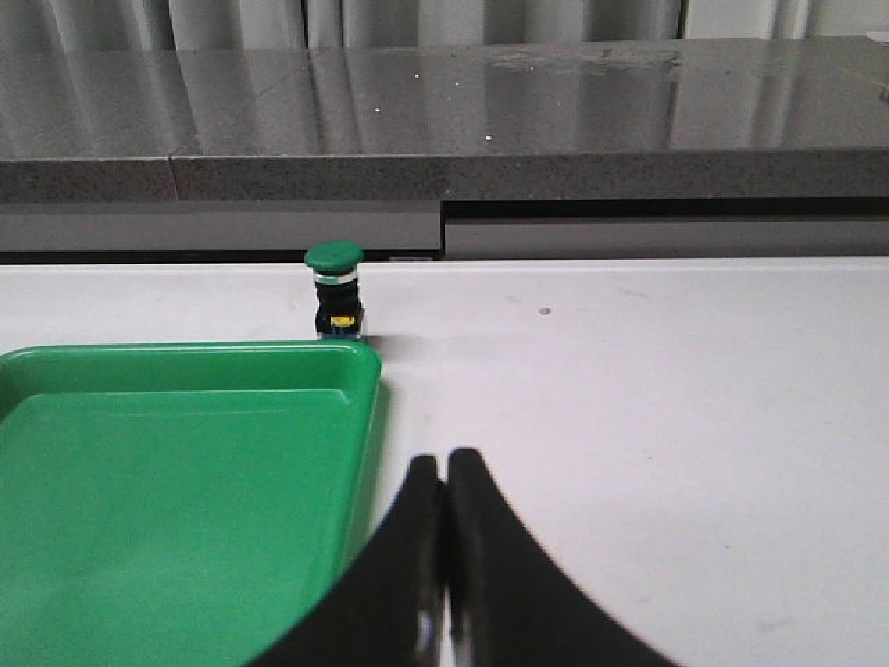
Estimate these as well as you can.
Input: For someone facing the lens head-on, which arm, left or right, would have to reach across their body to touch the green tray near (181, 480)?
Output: Left.
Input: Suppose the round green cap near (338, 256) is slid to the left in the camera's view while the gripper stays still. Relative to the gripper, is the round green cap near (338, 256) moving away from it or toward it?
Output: Away from it.
